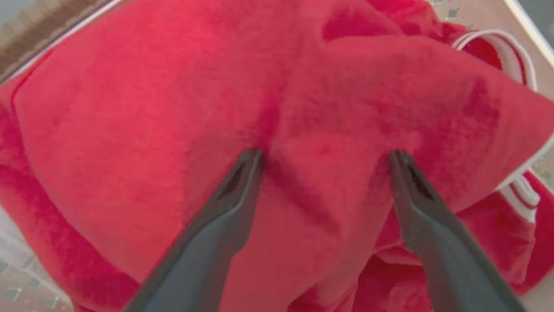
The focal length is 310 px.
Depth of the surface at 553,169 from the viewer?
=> 0.156 meters
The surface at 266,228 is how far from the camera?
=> 0.106 meters
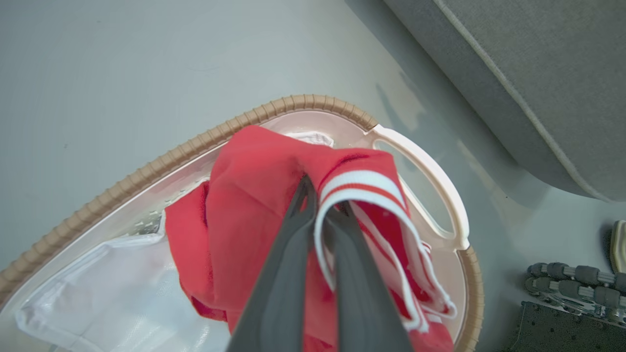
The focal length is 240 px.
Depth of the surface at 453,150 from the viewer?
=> 0.392 meters
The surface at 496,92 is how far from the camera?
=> 0.298 meters
